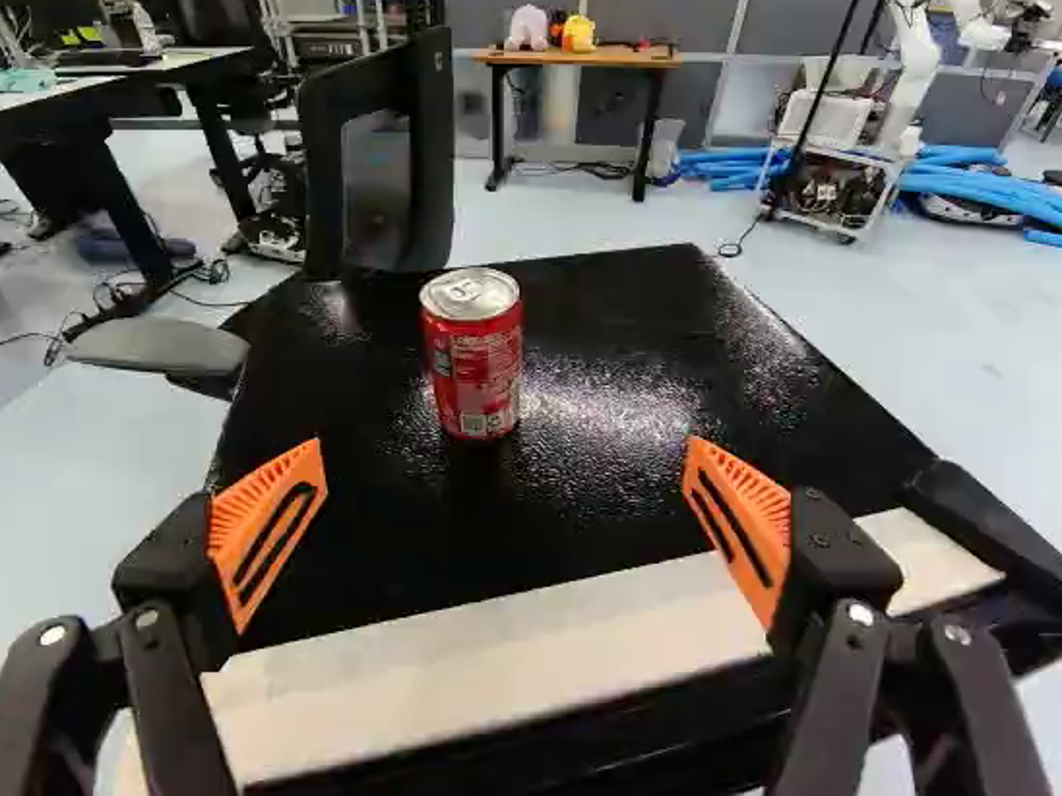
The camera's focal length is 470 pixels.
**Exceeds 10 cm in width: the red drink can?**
no

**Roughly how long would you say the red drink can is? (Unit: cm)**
approx. 10.8 cm

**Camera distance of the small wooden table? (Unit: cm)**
approx. 224.1 cm

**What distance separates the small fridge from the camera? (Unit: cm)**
approx. 44.2 cm

